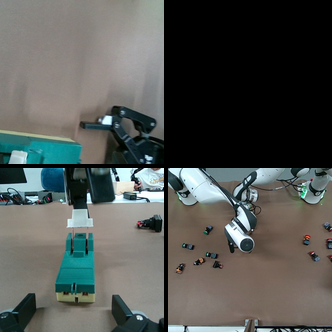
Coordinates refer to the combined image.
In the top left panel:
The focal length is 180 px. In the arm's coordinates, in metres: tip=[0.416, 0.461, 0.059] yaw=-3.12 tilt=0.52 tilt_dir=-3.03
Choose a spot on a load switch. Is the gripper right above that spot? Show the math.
Load switch: pixel (41, 159)
Where the gripper would land: (46, 145)
Gap right in the picture ~ -0.006 m
Gap up in the picture ~ -0.014 m
Picture right, in the arm's axes = (cos(yaw), sin(yaw)) = (cos(-3.12), sin(-3.12)) = (-1.000, -0.022)
Picture up, in the arm's axes = (-sin(yaw), cos(yaw)) = (0.022, -1.000)
Move = gap right * picture right + gap up * picture up = -0.006 * (-1.000, -0.022) + (-0.014) * (0.022, -1.000) = (0.006, 0.014) m
New position = tip + move = (0.416, 0.461) + (0.006, 0.014) = (0.422, 0.475) m
Distance to move = sqrt(0.006**2 + 0.014**2) = 0.015 m
Lined up (within 0.02 m)? 0.015 < 0.02, so yes
